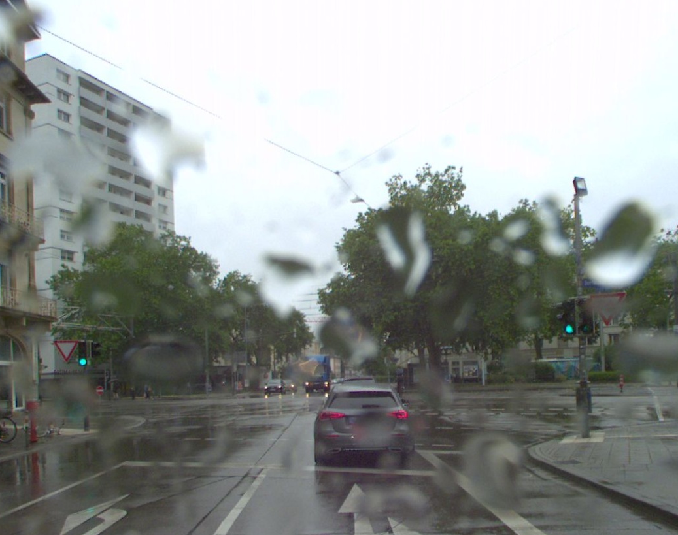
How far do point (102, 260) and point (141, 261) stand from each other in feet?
20.5

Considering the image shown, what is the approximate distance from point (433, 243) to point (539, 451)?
153 feet

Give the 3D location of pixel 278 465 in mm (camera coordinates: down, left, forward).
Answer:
(3381, 1058, 10566)

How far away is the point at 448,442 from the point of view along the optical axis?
33.4ft

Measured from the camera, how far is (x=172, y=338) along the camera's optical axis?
75.6m

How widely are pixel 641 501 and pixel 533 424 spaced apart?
37.0ft

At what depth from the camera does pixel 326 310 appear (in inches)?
2393

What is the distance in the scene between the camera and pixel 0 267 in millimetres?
28560

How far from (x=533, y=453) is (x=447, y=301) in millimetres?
47525

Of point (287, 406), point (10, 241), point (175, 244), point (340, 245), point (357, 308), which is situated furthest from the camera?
point (175, 244)

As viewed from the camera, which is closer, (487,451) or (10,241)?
(487,451)

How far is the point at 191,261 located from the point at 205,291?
586 centimetres

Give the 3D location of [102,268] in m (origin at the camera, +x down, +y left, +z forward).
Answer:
(0.34, 28.31, 75.81)

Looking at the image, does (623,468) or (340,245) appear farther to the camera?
(340,245)

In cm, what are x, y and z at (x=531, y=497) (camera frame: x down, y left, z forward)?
(277, -234, 744)

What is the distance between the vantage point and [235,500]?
25.0ft

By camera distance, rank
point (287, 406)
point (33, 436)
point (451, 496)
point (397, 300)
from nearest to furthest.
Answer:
1. point (451, 496)
2. point (287, 406)
3. point (33, 436)
4. point (397, 300)

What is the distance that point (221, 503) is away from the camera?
7422 mm

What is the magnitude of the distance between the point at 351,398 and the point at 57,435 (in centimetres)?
1389

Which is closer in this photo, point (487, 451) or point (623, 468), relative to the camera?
point (623, 468)

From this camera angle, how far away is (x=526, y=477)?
29.0 feet

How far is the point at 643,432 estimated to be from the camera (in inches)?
574

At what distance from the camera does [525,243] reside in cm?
5609
